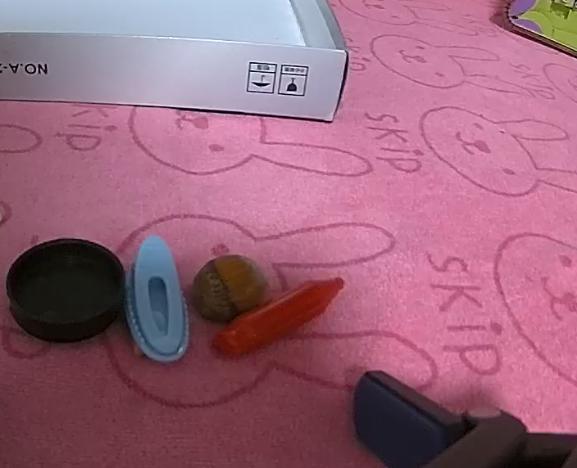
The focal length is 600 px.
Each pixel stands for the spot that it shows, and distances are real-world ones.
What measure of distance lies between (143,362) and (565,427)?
0.424 feet

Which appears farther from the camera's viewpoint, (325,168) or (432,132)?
(432,132)

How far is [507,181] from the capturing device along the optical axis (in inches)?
10.72

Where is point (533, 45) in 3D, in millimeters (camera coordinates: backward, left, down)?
(-452, -204, -149)

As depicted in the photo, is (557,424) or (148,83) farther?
(148,83)

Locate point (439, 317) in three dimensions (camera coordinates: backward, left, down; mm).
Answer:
(-197, -51, 27)

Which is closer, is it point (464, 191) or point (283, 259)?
point (283, 259)

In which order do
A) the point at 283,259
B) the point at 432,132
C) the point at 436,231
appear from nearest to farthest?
the point at 283,259
the point at 436,231
the point at 432,132

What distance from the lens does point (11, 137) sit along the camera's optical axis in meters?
0.24

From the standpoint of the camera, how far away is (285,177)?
0.24 m

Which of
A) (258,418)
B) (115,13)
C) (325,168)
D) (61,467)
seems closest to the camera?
(61,467)

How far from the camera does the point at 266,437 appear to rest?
152mm

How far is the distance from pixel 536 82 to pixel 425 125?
138 millimetres

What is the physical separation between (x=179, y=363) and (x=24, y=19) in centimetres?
27.6

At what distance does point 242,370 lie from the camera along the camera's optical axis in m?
0.17

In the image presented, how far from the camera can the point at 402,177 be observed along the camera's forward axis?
0.845ft

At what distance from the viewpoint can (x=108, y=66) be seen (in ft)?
0.83

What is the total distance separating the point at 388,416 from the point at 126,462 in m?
0.06

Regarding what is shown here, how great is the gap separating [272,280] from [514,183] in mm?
139

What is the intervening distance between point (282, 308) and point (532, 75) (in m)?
0.31

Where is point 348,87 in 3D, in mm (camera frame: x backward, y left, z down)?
(-323, -34, -78)

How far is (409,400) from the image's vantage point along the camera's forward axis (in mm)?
117

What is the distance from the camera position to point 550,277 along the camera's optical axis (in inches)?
8.75
